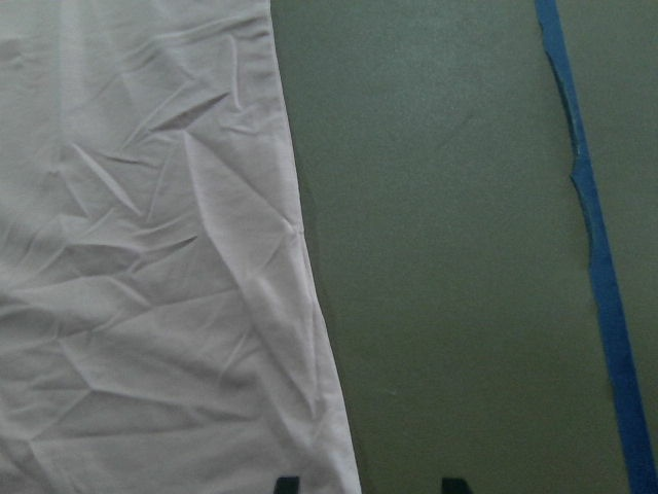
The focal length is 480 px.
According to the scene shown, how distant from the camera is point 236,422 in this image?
0.622 ft

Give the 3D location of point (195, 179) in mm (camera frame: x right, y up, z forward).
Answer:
(-62, 31, 221)

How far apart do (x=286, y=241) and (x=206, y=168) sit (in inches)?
2.15

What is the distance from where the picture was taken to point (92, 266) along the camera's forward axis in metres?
0.21

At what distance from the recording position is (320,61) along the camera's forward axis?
235mm

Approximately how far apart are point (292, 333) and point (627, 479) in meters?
0.13

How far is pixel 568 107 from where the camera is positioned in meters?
0.21

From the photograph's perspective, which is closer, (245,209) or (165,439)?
(165,439)

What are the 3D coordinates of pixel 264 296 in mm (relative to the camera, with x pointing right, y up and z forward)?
(-27, -22, 199)

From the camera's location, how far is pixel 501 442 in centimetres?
17.9

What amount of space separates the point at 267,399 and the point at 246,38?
176 millimetres

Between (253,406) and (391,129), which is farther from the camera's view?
(391,129)

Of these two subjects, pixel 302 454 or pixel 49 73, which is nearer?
pixel 302 454

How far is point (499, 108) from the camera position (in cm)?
21.8

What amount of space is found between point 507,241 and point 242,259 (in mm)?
113

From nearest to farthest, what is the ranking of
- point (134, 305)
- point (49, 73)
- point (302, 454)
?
point (302, 454)
point (134, 305)
point (49, 73)

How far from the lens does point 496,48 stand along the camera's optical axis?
227 millimetres

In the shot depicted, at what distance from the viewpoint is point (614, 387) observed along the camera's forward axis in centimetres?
18.0

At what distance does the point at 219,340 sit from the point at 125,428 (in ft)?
0.17

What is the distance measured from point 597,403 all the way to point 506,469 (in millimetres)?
43

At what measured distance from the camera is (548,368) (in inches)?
7.26

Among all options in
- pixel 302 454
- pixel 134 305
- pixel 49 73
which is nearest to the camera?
pixel 302 454

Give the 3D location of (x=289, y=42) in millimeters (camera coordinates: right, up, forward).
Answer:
(-21, 102, 240)
